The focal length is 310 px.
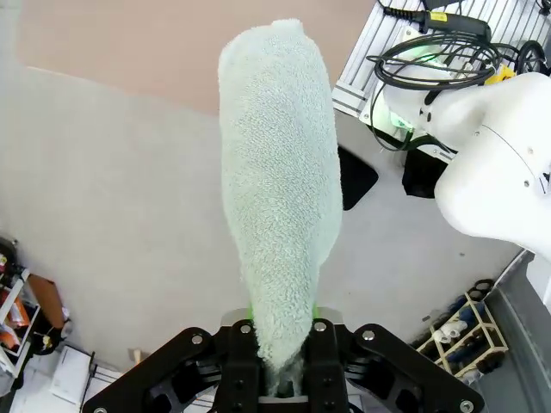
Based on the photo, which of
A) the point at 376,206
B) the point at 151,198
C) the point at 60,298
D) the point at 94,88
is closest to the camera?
the point at 94,88

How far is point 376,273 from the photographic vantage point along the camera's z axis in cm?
205.1

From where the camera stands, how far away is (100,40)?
40.5 centimetres

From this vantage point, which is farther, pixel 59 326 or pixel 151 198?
pixel 59 326

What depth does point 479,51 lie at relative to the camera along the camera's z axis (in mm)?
517

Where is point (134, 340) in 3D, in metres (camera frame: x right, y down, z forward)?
(-1.232, 1.161, 2.408)

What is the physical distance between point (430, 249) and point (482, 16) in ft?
5.676

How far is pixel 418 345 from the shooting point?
104.08 inches

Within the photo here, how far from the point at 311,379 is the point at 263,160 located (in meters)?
0.096

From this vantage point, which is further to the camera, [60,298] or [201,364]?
[60,298]

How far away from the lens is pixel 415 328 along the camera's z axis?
8.293ft

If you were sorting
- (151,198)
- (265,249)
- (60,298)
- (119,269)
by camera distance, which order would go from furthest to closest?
1. (60,298)
2. (119,269)
3. (151,198)
4. (265,249)

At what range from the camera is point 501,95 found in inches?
12.34

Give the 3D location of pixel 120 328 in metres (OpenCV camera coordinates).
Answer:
(-1.306, 1.011, 2.298)

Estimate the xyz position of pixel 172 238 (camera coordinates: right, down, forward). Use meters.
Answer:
(-0.584, 0.170, 1.735)

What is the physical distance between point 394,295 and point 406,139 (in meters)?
1.891

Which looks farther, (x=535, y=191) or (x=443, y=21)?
(x=443, y=21)

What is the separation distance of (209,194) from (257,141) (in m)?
1.470

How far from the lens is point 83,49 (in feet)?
1.342

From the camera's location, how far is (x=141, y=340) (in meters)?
2.404

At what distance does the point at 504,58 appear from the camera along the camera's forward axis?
529 millimetres

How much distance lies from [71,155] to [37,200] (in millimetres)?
481

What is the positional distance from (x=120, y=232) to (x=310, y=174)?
182.3 centimetres
